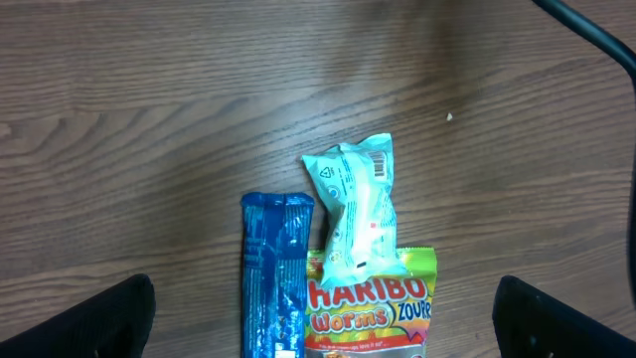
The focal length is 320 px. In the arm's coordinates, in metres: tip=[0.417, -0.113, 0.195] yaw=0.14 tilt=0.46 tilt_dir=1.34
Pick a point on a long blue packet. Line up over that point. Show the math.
Long blue packet: at (276, 213)
Going straight down, the gripper lands at: (279, 213)
Gap right in the image ≈ -0.003 m
Gap up in the image ≈ 0.000 m
Image right, in the arm's axes = (cos(yaw), sin(yaw)) = (cos(0.14), sin(0.14)) = (0.990, 0.140)
Image up, in the arm's axes = (-sin(yaw), cos(yaw)) = (-0.140, 0.990)
Move = gap right * image right + gap up * image up = -0.003 * (0.990, 0.140) + 0.000 * (-0.140, 0.990) = (-0.003, 0.000) m
Goal = tip + move = (0.417, -0.113) + (-0.003, 0.000) = (0.414, -0.113) m
Length of the move = sqrt((-0.003)^2 + 0.000^2) = 0.003 m
Lined up already (within 0.02 m)? 0.003 < 0.02, so yes
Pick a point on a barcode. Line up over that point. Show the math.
Barcode: at (376, 155)
Going straight down, the gripper lands at: (279, 213)
Gap right in the image ≈ 0.081 m
Gap up in the image ≈ 0.050 m
Image right, in the arm's axes = (cos(yaw), sin(yaw)) = (cos(0.14), sin(0.14)) = (0.990, 0.140)
Image up, in the arm's axes = (-sin(yaw), cos(yaw)) = (-0.140, 0.990)
Move = gap right * image right + gap up * image up = 0.081 * (0.990, 0.140) + 0.050 * (-0.140, 0.990) = (0.073, 0.061) m
Goal = tip + move = (0.417, -0.113) + (0.073, 0.061) = (0.490, -0.052) m
Length of the move = sqrt(0.073^2 + 0.061^2) = 0.095 m
Lined up already (within 0.02 m)? 0.095 >= 0.02, so no
